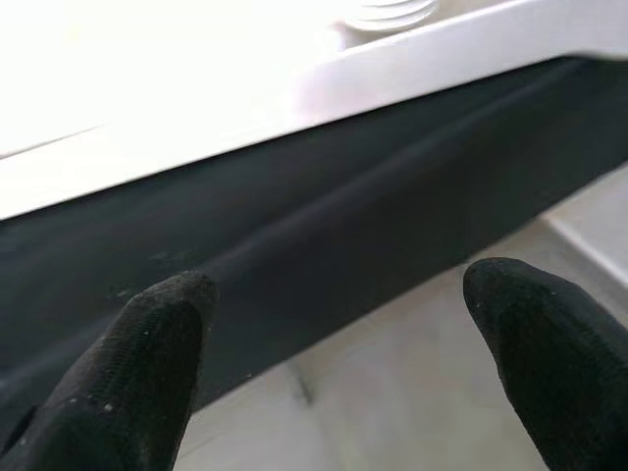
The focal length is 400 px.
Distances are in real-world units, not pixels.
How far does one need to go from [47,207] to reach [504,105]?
0.260 m

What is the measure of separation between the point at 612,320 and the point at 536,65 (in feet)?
0.580

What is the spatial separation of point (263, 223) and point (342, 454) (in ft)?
2.437

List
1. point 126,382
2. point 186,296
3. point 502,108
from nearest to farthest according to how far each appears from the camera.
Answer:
point 126,382 < point 186,296 < point 502,108

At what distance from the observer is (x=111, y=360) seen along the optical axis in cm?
6.3

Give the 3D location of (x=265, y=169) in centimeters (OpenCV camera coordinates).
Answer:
(-2.7, -3.4, 21.1)

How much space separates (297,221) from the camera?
0.624ft

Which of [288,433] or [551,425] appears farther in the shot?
[288,433]

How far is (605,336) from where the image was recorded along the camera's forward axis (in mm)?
64

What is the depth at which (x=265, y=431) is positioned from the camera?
0.815 meters

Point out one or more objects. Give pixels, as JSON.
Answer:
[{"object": "cloth", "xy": [325, 255]}]

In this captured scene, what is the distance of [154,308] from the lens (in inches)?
2.97

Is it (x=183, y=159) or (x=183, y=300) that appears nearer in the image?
(x=183, y=300)

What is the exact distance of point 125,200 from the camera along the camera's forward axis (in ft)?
0.744

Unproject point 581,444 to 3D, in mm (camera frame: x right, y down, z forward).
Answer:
(43, 34, 65)

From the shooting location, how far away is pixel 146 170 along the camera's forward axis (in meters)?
0.222

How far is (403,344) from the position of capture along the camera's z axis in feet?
2.774
